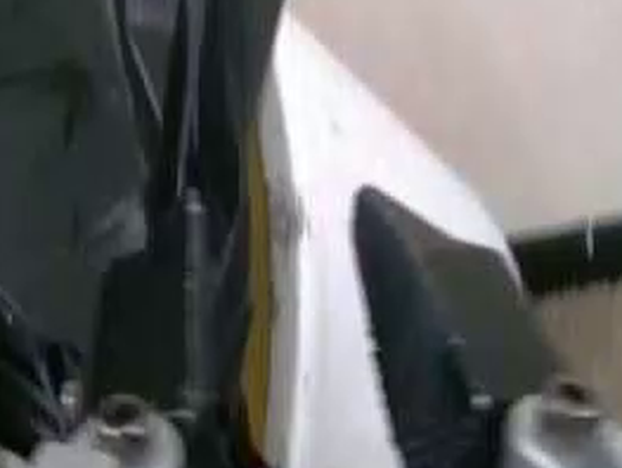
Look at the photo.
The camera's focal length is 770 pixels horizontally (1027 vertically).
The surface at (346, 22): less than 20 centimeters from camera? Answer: No.
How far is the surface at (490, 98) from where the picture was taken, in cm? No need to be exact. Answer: 55 centimeters.
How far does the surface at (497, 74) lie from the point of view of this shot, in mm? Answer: 537 millimeters.
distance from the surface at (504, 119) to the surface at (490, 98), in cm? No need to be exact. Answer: 2 centimeters.
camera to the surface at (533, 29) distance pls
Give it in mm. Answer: 512 millimeters.
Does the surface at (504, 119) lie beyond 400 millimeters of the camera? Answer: Yes.
